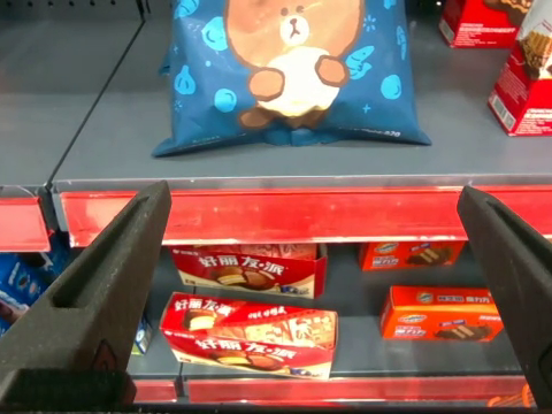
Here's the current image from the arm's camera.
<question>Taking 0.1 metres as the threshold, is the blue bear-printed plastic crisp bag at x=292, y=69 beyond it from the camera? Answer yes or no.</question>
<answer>yes</answer>
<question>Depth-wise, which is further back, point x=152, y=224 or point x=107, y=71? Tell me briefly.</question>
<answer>Point x=107, y=71, by depth.</answer>
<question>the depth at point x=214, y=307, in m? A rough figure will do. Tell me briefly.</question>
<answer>Looks like 0.53 metres.</answer>
